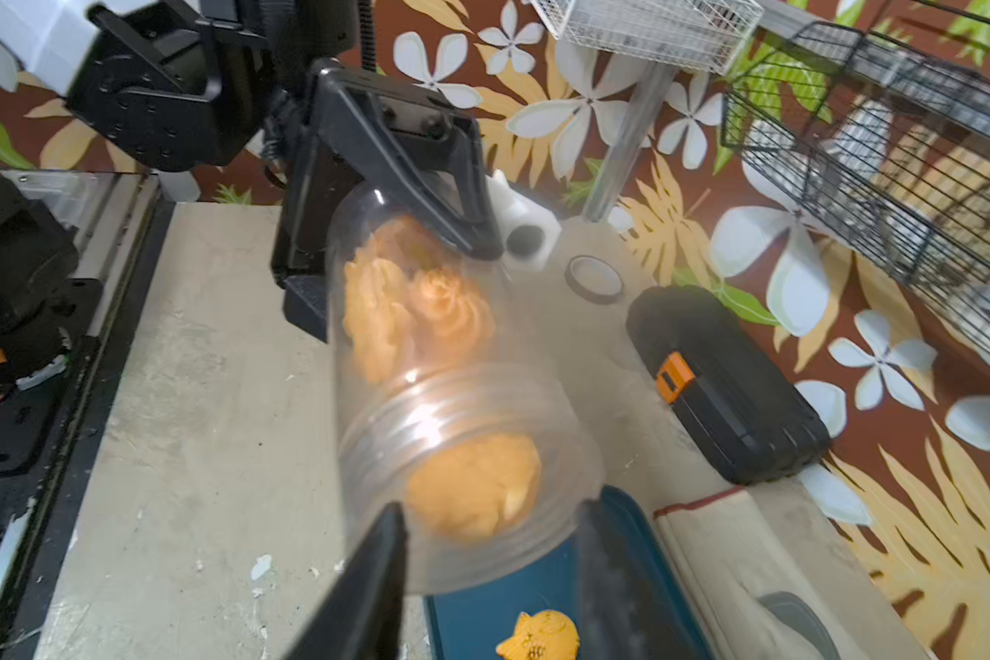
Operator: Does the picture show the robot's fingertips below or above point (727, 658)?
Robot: above
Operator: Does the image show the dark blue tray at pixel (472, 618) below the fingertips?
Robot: yes
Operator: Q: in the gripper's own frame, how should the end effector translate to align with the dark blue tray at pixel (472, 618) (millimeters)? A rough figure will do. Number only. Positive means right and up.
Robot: -16, -302
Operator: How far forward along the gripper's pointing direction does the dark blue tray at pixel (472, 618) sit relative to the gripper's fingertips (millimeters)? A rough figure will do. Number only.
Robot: 146
